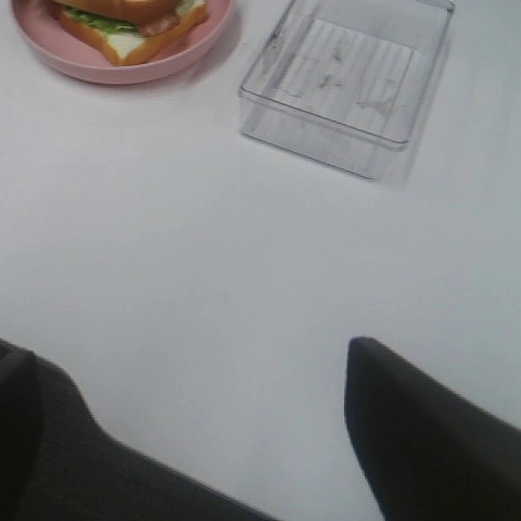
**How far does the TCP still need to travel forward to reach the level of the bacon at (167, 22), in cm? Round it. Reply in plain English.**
Measured along the approach axis, the fingertips are short of the bacon at (167, 22) by 41 cm.

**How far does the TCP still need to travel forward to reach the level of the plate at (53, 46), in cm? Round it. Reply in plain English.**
Measured along the approach axis, the fingertips are short of the plate at (53, 46) by 43 cm.

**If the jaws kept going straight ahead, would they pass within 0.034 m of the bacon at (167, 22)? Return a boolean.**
False

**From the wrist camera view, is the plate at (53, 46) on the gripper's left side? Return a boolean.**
True

